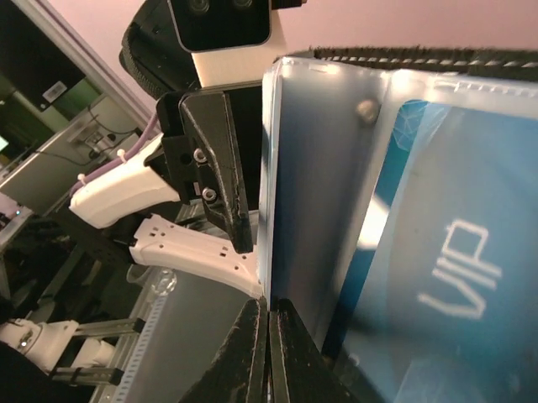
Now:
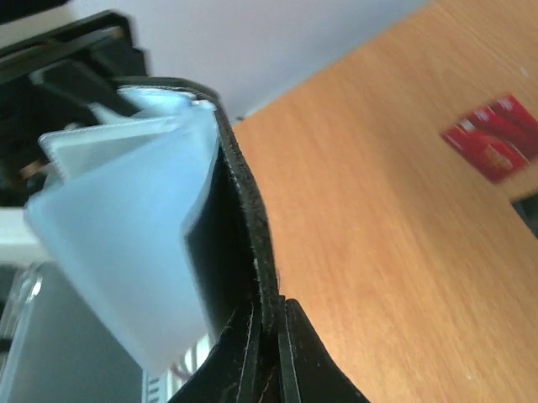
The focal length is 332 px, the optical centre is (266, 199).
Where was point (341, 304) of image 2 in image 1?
out of view
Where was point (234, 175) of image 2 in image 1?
moved
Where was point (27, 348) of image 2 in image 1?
[156, 336]
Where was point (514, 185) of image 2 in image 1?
out of view
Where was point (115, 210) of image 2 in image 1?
moved
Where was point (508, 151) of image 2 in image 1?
out of view
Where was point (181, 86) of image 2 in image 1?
moved
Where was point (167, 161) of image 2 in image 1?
moved
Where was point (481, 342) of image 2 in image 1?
out of view
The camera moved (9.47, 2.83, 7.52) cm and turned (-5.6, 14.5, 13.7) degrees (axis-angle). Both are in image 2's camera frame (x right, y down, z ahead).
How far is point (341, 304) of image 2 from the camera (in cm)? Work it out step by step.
In image 1: out of view, so can't triangulate
Depth by eye ≈ 34.6 cm
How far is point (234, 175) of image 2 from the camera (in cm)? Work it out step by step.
In image 1: it moved, so can't triangulate
Depth by eye ≈ 9.0 cm
